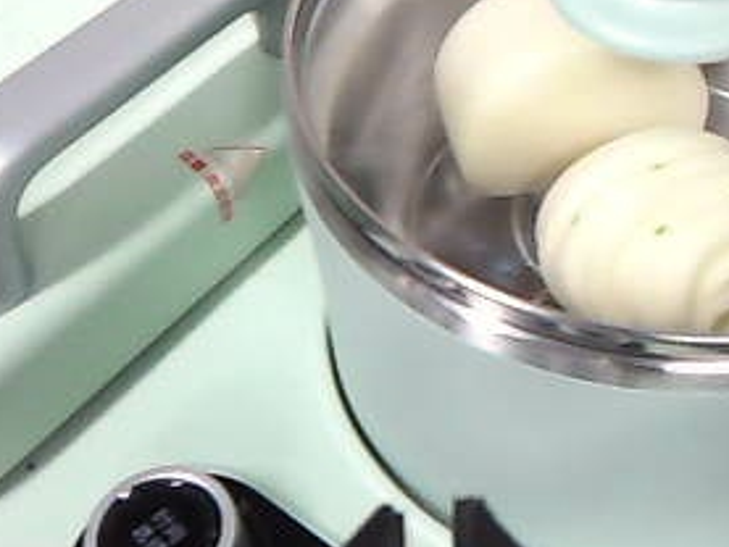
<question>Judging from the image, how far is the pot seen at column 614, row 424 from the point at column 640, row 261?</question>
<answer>4.4 centimetres</answer>
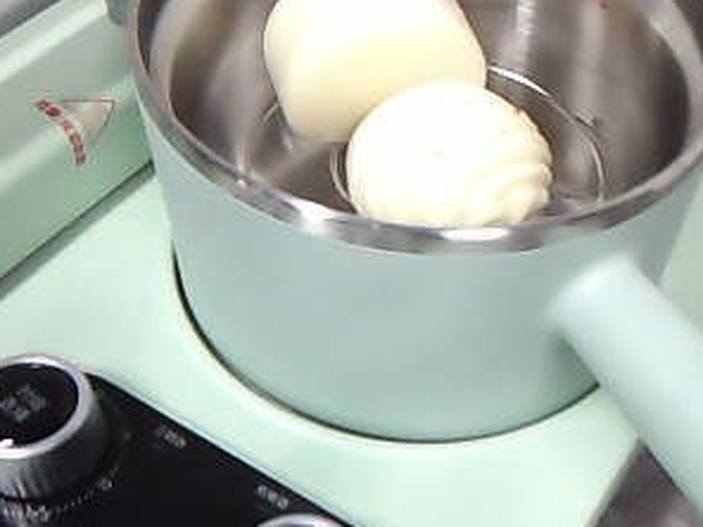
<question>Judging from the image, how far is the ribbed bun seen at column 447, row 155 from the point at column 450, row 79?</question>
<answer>4.1 centimetres</answer>
